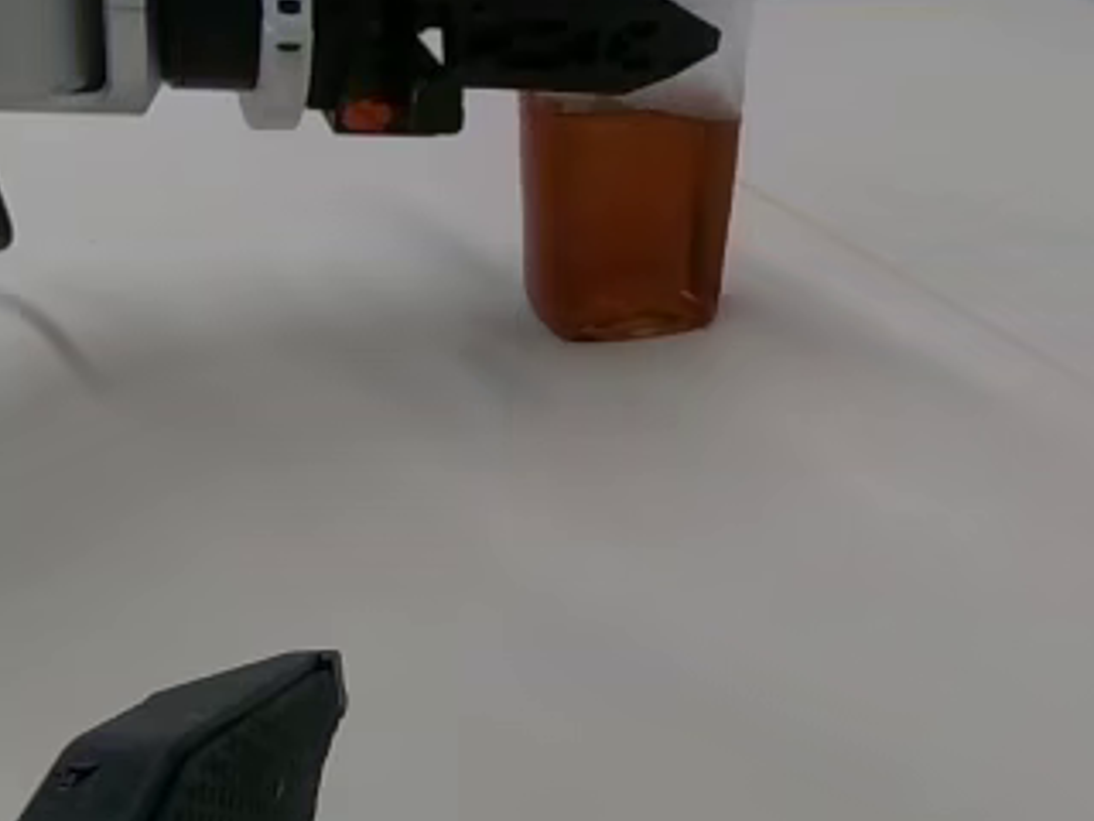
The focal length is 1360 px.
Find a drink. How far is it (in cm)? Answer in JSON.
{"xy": [627, 189], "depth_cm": 36.9}
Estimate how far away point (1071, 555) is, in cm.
31.2
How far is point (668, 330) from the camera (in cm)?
39.7
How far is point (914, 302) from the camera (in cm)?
42.7
